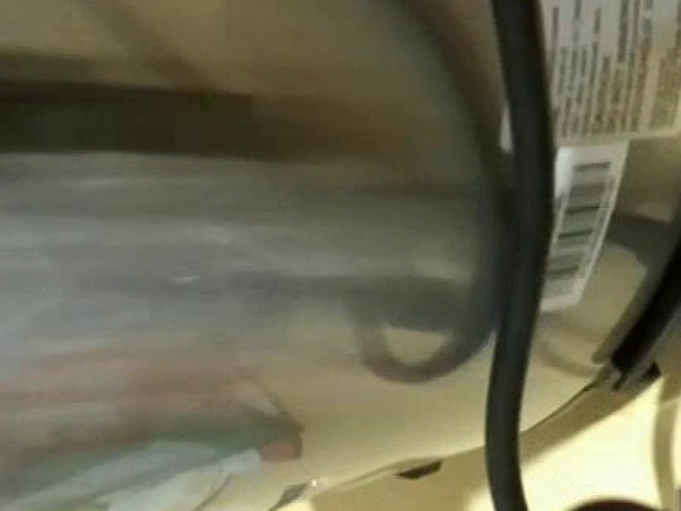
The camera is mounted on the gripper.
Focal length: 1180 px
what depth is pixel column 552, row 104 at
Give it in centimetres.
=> 21cm
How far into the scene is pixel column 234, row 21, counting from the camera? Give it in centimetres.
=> 18cm
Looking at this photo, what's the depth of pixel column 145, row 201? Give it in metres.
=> 0.19m
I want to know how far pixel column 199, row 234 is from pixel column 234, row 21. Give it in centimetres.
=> 3cm
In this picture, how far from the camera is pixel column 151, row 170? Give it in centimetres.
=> 18cm
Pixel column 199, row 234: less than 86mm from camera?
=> no
